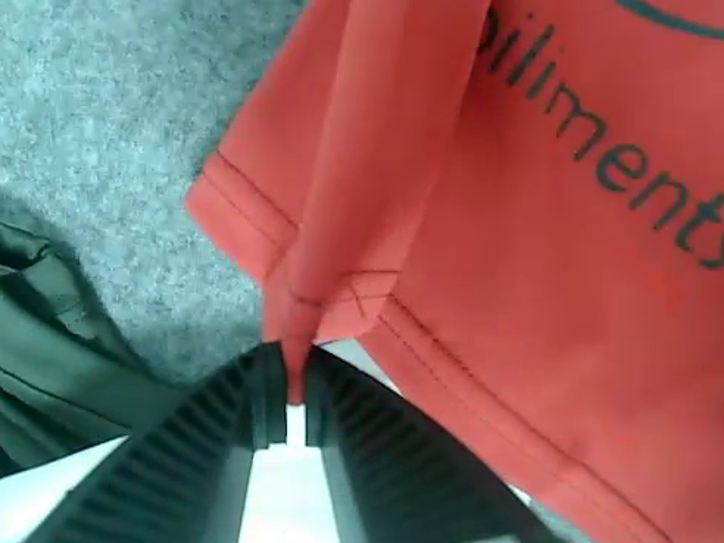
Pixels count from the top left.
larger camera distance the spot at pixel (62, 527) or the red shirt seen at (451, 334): The red shirt seen at (451, 334).
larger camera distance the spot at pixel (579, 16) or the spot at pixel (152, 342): The spot at pixel (152, 342).
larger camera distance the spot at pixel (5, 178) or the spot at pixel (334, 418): The spot at pixel (5, 178).
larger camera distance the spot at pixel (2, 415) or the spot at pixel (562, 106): The spot at pixel (2, 415).
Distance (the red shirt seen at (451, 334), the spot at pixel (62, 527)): 117 mm.
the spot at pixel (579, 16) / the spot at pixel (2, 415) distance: 196 mm.
